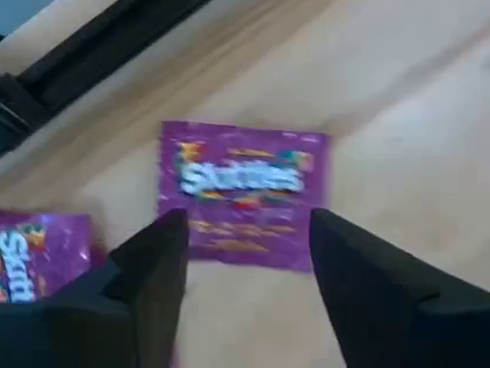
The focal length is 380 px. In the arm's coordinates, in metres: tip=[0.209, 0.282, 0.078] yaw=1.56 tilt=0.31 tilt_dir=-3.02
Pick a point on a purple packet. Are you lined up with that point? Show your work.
Purple packet: pixel (242, 174)
Where the gripper would land: (247, 193)
Offset right in the picture ≈ -0.002 m
Offset up in the picture ≈ 0.010 m
Picture right, in the arm's axes = (cos(yaw), sin(yaw)) = (cos(1.56), sin(1.56)) = (0.011, 1.000)
Picture up, in the arm's axes = (-sin(yaw), cos(yaw)) = (-1.000, 0.011)
Move = offset right × picture right + offset up × picture up = -0.002 × (0.011, 1.000) + 0.010 × (-1.000, 0.011) = (-0.010, -0.002) m
Goal = tip + move = (0.209, 0.282) + (-0.010, -0.002) = (0.199, 0.280) m
Length of the move = √((-0.010)² + (-0.002)²) = 0.010 m
Lined up (within 0.02 m)? 0.010 < 0.02, so yes
